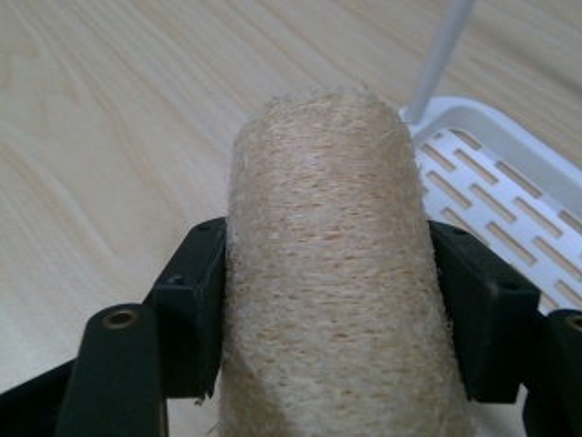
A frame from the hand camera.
Input: I need to know which of the surface at (191,332) and the surface at (521,77) is farther from the camera. Tell me briefly.
Output: the surface at (521,77)
Input: Can you measure the surface at (191,332) to the surface at (170,157)? Tell me briefly.
Output: Roughly 12.3cm.
Input: nearer the camera? the surface at (217,40) or the surface at (133,155)
Tell me briefly.
Output: The surface at (133,155), it seems.
Input: Is the surface at (546,334) or the surface at (130,48) the nearer one? Answer in a sentence.
Output: That's the surface at (546,334).
